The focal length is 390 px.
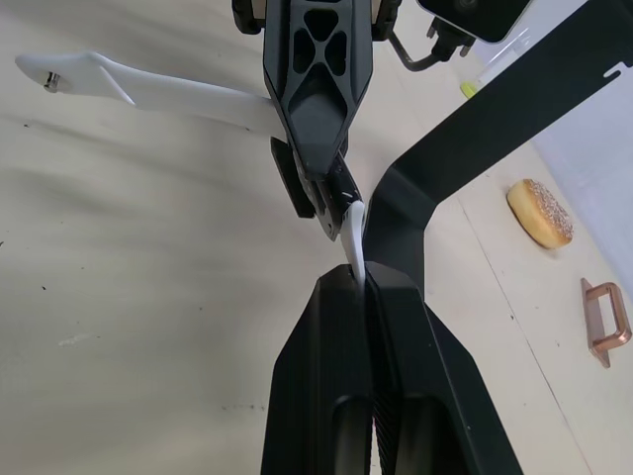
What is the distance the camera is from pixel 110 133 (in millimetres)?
192

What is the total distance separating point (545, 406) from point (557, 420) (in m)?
0.014

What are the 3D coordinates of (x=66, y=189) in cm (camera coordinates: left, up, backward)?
(10.9, 2.0, -16.6)

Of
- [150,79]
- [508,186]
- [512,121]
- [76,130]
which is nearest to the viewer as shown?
[150,79]

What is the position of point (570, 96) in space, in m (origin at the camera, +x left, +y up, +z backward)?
(-0.153, 0.085, -0.233)

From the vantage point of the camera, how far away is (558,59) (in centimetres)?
22.2

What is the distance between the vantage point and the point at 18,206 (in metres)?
0.152

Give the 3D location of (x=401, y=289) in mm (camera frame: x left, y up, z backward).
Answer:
(-16, -10, -76)

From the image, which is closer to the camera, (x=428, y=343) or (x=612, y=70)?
(x=428, y=343)

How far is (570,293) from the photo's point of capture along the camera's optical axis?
1.501 ft

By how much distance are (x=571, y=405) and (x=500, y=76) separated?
0.277 metres

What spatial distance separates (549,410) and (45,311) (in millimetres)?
345

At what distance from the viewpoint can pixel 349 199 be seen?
3.76 inches

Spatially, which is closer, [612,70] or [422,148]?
[612,70]

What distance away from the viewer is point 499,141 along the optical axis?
268 millimetres

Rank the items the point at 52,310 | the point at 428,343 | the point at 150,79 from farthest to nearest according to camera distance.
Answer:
1. the point at 52,310
2. the point at 150,79
3. the point at 428,343

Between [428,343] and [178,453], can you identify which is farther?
[178,453]

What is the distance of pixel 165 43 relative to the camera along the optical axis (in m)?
0.249

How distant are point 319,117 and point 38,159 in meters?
0.135

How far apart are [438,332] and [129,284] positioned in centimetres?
13.6

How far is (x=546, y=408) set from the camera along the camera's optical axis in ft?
0.993

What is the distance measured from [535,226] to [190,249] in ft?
1.401

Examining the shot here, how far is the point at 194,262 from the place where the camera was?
0.600 ft
